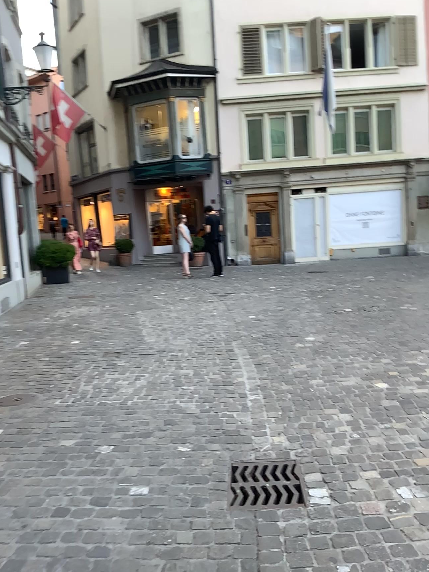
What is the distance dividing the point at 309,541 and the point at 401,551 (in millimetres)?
360

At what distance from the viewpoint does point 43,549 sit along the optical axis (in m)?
2.24

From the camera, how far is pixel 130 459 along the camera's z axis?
3.08 m

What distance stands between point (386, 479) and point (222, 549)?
37.6 inches

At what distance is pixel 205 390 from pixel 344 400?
3.69ft

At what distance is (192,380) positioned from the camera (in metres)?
4.61

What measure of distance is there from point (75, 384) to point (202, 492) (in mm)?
2152

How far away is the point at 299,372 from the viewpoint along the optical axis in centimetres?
465

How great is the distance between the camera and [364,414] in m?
3.54

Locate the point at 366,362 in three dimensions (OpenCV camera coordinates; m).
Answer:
(1.36, 0.69, 4.76)

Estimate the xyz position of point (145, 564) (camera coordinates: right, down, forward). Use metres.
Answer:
(-0.28, 1.11, 2.12)

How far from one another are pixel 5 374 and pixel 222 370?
199 centimetres

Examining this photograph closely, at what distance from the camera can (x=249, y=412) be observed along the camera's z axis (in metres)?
3.80

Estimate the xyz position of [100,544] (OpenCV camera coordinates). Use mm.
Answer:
(-484, 1099, 2261)

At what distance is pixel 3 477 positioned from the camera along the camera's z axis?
9.52 ft

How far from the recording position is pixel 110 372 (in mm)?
4869

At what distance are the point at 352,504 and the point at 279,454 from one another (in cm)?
66

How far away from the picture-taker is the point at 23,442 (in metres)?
3.36
